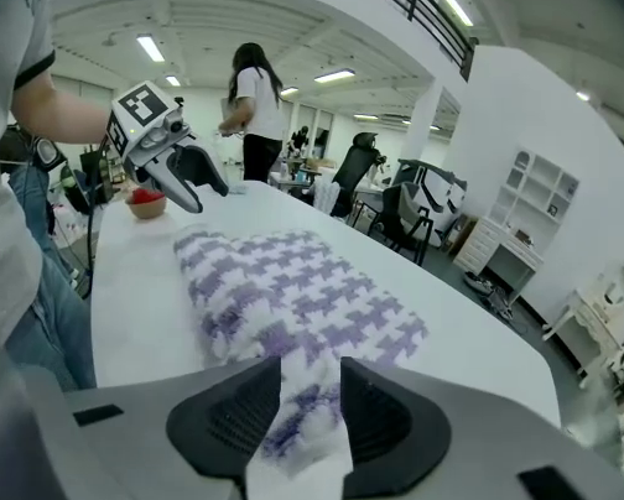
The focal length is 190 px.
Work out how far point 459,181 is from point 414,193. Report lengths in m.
1.197 meters.
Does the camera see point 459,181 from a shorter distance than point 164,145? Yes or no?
No.
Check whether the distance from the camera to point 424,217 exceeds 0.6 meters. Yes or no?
Yes.
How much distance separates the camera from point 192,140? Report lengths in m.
0.235 meters.
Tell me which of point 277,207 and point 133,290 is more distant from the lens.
Point 277,207.
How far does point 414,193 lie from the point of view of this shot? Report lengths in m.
1.866 meters.
